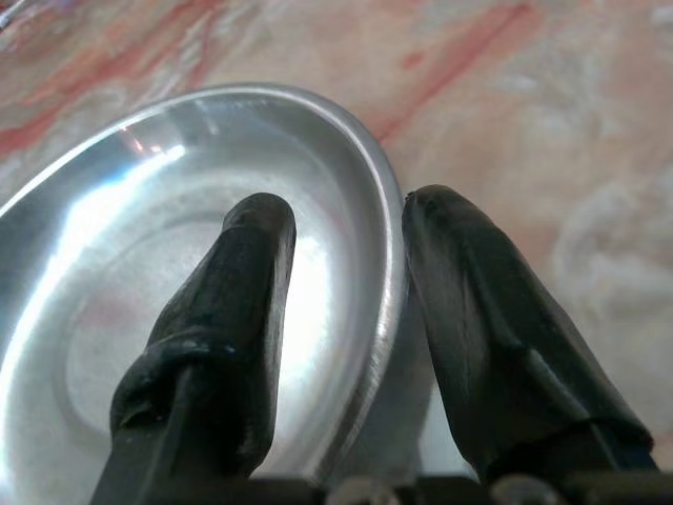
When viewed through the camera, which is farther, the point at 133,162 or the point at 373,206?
the point at 133,162

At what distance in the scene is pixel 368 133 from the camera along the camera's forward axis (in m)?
0.161

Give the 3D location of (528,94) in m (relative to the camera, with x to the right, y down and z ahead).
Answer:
(0.077, -0.060, 0.172)

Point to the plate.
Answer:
(157, 263)

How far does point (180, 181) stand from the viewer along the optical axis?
0.199 metres

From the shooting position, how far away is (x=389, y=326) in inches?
4.23

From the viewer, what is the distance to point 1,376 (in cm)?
17.2

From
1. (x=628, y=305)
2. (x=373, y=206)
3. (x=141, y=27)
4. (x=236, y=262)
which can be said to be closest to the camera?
(x=236, y=262)

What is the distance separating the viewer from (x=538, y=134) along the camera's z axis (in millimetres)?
159

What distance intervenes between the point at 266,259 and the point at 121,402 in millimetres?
29

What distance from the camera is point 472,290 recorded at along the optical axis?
64 millimetres

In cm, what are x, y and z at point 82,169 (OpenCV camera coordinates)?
(-11.8, -3.3, 19.6)

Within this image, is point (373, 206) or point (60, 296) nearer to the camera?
point (373, 206)

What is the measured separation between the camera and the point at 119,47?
13.66 inches

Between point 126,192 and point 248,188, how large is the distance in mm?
62

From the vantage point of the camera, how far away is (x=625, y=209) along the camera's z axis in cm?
13.0

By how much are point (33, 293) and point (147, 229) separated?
5.6 cm

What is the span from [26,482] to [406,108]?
0.196m
